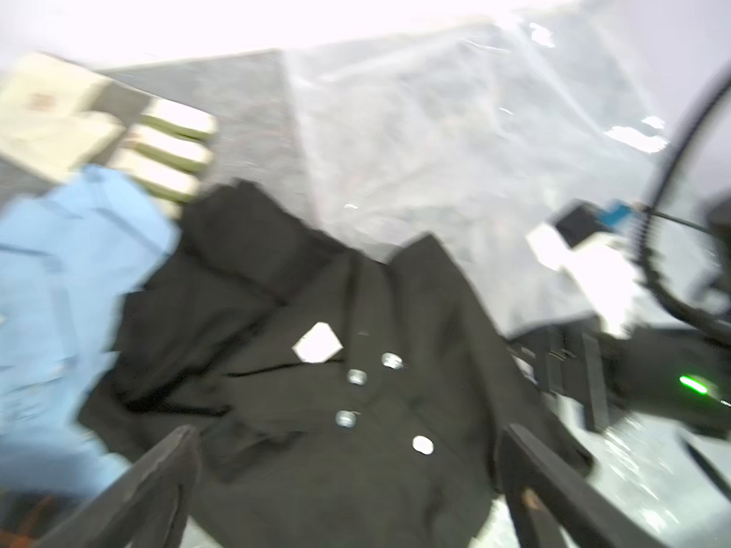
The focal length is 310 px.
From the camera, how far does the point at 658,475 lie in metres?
0.340

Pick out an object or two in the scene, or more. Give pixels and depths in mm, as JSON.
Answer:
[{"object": "small white tag", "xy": [317, 342], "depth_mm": 273}]

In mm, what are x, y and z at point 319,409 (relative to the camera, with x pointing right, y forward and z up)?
(-40, 261, -108)

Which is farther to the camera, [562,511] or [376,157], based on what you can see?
[376,157]

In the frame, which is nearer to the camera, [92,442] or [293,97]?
[92,442]

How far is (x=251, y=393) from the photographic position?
0.248 meters

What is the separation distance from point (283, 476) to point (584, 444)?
300 mm

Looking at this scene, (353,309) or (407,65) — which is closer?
(353,309)

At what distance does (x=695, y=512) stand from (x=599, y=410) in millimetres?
260

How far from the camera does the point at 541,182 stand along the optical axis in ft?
1.380

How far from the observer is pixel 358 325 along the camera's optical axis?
0.285 meters

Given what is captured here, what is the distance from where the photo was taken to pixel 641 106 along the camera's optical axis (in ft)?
1.642

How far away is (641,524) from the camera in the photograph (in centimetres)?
32.2

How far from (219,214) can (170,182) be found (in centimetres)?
7.1

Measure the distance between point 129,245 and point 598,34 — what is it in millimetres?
748

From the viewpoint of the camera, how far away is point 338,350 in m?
0.275

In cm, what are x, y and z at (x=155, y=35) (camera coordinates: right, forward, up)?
(-27.7, 37.5, 29.3)

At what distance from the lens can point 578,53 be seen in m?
0.510
